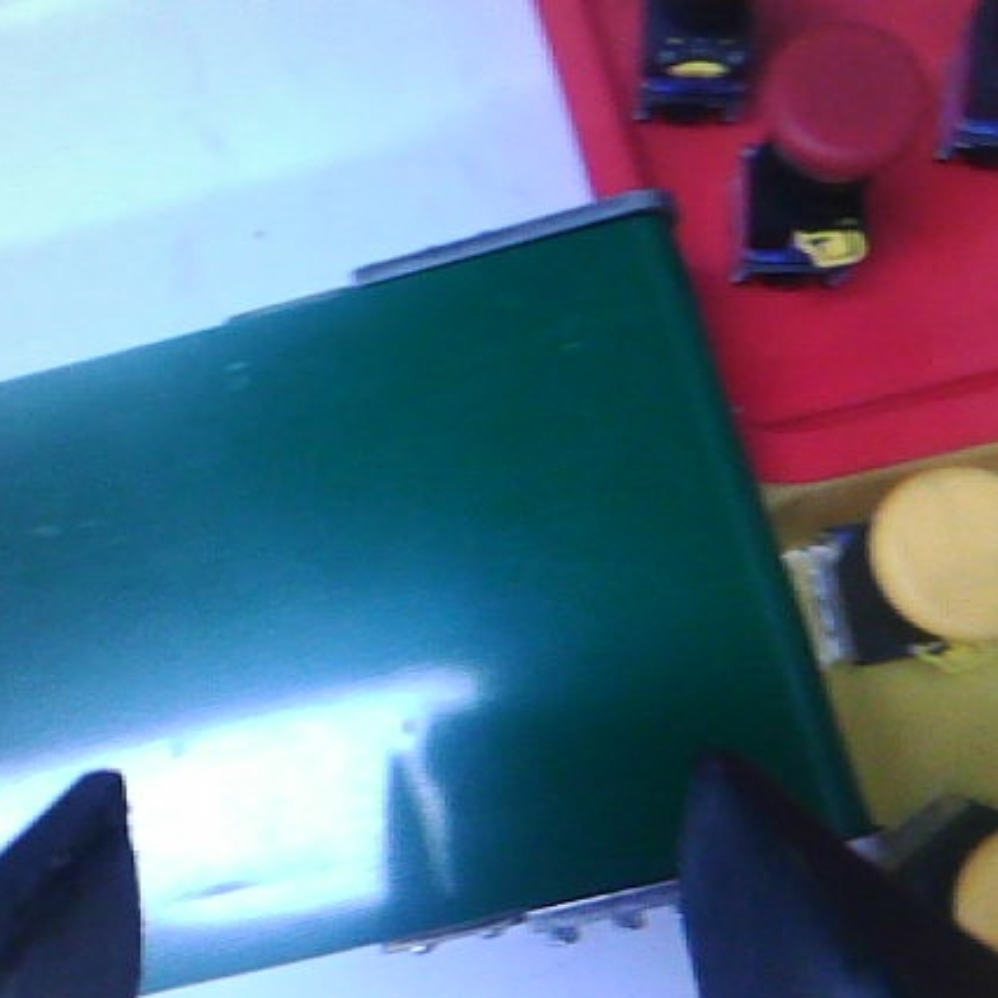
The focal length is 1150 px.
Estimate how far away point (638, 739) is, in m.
0.255
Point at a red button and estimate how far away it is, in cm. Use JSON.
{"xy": [842, 92], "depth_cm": 26.7}
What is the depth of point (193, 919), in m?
0.257
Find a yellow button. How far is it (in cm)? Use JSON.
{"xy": [966, 563], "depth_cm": 24.6}
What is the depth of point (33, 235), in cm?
36.6
